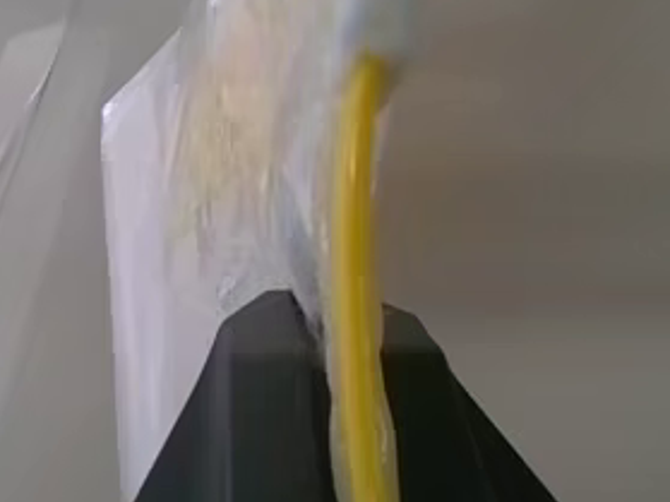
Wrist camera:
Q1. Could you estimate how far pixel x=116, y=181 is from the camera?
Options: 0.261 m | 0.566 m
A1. 0.261 m

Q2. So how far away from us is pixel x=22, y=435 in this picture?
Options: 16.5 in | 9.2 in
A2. 9.2 in

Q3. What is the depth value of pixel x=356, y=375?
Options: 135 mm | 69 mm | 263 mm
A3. 69 mm

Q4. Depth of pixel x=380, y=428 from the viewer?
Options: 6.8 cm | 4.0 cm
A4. 6.8 cm

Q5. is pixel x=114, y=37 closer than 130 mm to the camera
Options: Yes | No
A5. No

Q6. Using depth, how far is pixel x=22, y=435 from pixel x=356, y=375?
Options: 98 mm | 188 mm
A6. 188 mm

